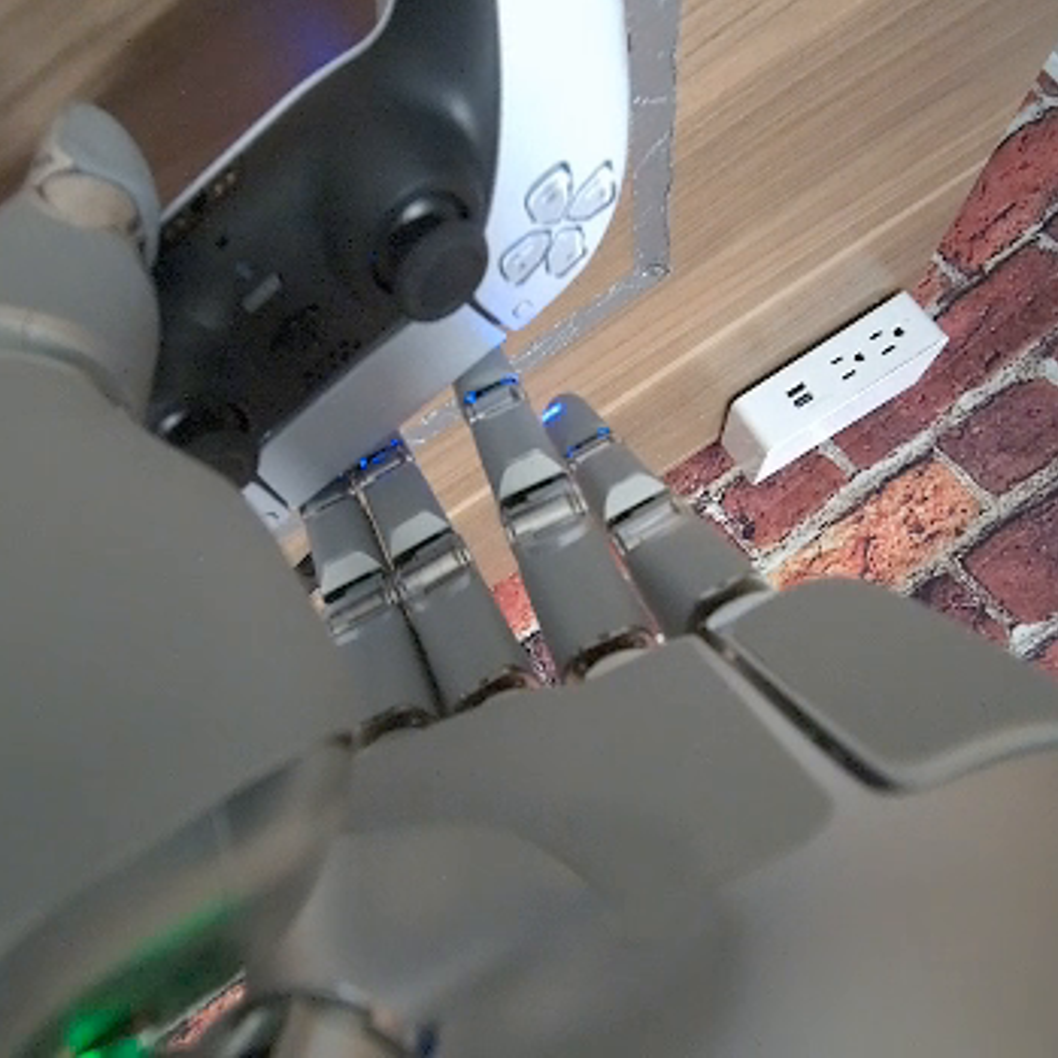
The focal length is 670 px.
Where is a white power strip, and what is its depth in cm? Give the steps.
Location: (865, 365)
Opposite edges: (809, 352), (853, 421)
Size in pixels = √((853 - 809)² + (421 - 352)²) = 82 px
Real size ≈ 5.5 cm
Distance = focal length × real size / size in pixels = 670 × 5.5 / 82 = 44.9 cm
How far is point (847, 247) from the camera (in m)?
0.38
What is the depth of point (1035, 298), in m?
0.49
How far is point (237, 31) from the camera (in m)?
0.15
